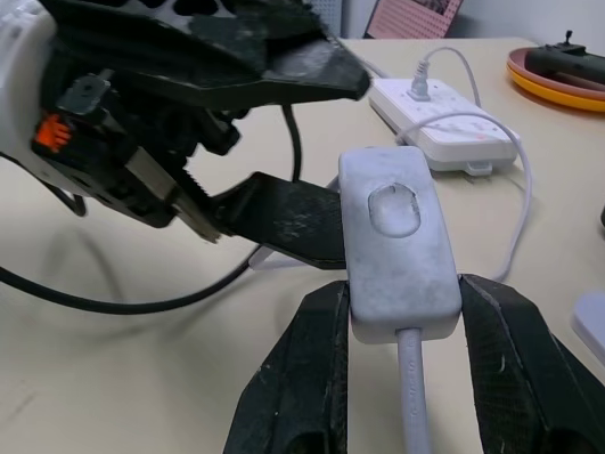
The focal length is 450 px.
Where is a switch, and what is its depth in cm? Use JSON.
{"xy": [399, 246], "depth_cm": 10.3}
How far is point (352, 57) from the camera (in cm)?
10.3
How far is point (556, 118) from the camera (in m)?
0.538
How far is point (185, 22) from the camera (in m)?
0.088
